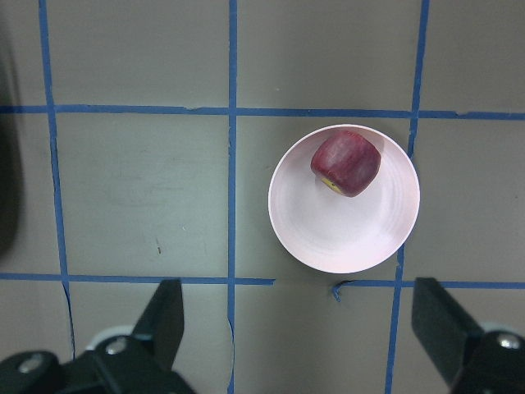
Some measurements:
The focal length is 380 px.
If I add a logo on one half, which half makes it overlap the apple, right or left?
Right
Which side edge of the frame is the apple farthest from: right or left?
Left
